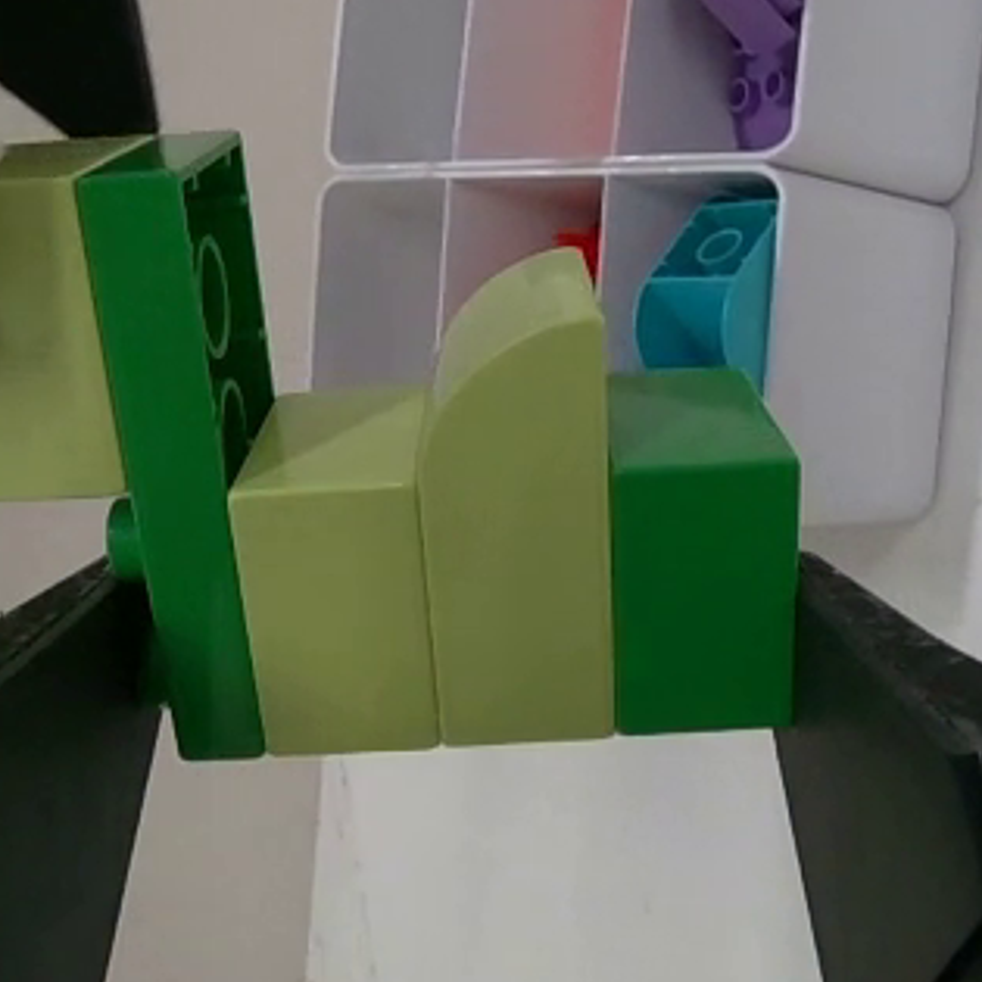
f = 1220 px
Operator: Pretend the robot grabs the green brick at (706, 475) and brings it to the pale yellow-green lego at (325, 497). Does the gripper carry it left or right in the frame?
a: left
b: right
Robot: a
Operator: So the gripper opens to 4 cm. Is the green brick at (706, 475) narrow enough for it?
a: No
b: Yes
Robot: b
